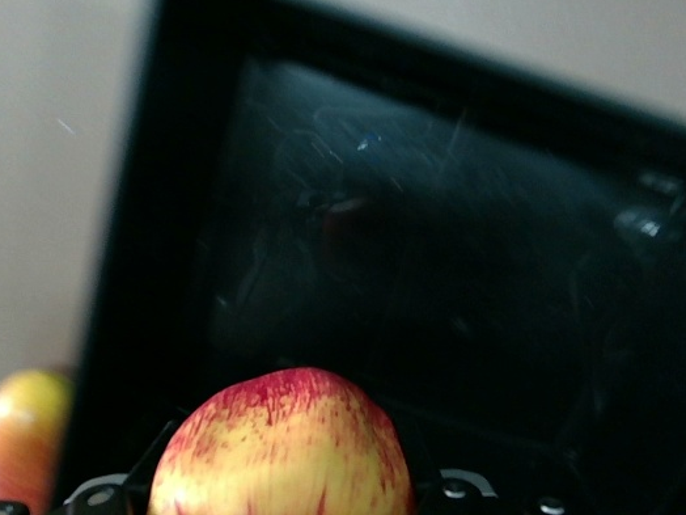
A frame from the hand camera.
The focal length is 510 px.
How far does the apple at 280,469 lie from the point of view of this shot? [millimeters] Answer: 103
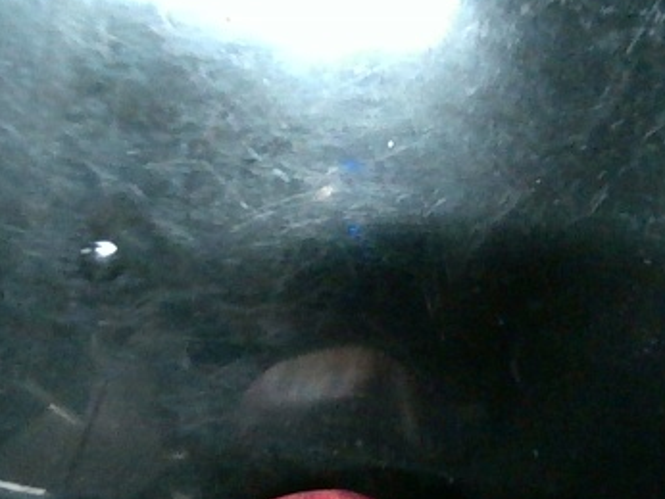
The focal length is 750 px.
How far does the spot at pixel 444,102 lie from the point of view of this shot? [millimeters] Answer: 156
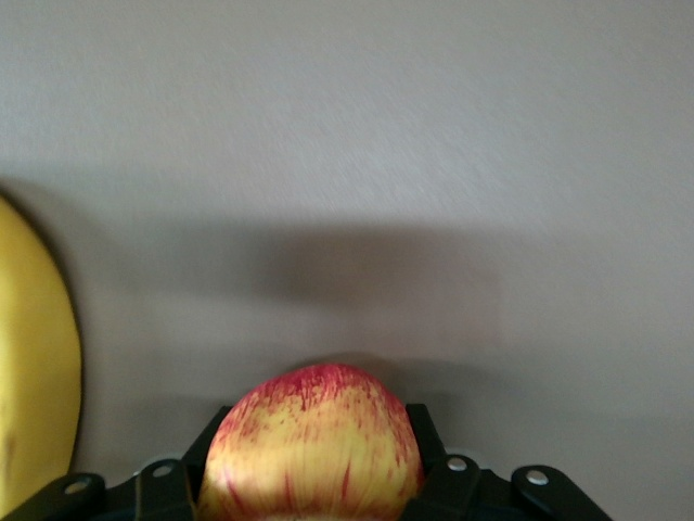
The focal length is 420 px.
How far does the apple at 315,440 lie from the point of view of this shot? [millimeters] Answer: 105
